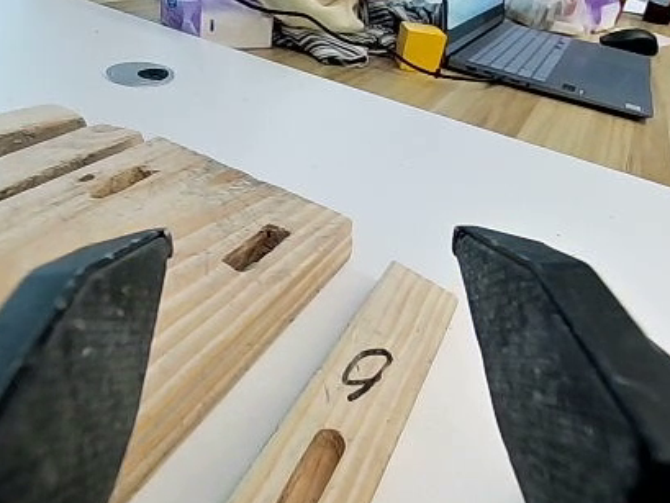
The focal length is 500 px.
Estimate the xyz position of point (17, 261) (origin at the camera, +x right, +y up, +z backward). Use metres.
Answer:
(-0.121, -0.004, -0.183)

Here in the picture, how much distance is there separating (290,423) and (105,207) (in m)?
0.131

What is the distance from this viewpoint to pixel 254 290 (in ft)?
0.632

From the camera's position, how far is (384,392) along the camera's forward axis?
170 millimetres

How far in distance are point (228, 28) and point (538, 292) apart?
1.871 feet

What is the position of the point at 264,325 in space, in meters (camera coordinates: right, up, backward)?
(-0.027, -0.028, -0.190)

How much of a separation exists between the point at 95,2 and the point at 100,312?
711mm

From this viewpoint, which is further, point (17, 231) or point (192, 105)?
point (192, 105)

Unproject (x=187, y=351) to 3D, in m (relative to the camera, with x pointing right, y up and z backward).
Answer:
(-0.050, -0.034, -0.167)

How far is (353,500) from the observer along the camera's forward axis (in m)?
0.141

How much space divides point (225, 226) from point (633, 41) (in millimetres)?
792

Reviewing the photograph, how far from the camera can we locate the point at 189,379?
162mm

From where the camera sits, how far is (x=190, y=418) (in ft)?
0.554

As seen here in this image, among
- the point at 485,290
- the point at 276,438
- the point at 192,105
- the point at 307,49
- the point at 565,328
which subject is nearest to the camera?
the point at 565,328

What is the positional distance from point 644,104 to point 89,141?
0.552m

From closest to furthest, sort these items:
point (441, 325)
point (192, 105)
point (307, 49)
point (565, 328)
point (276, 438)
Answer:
point (565, 328)
point (276, 438)
point (441, 325)
point (192, 105)
point (307, 49)

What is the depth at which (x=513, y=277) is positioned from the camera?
8.0 cm

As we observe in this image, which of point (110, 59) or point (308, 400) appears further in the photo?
point (110, 59)

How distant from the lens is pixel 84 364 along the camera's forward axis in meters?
0.068

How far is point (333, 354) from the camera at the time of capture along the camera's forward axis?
0.584 feet

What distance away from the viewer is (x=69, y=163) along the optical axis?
0.243m

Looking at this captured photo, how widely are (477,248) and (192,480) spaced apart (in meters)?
0.123
